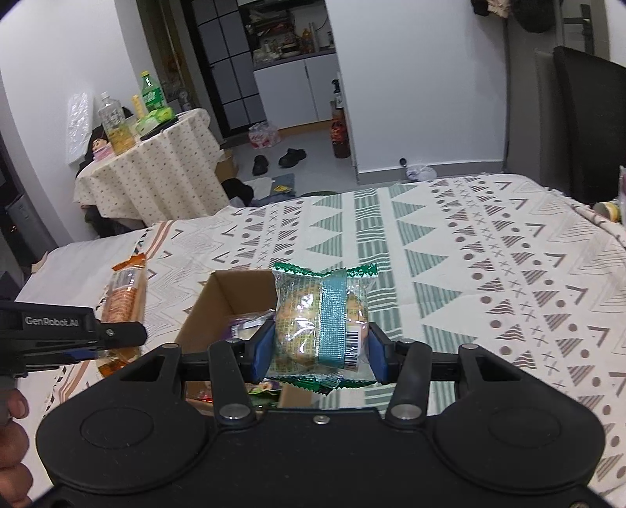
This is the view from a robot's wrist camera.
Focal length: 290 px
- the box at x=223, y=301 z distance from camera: 0.428 m.
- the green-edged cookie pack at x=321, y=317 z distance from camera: 0.133 m.
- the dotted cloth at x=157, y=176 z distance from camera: 0.820 m.
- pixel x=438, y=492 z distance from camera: 0.033 m.
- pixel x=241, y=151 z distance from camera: 2.600 m.
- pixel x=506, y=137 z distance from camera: 1.364 m.
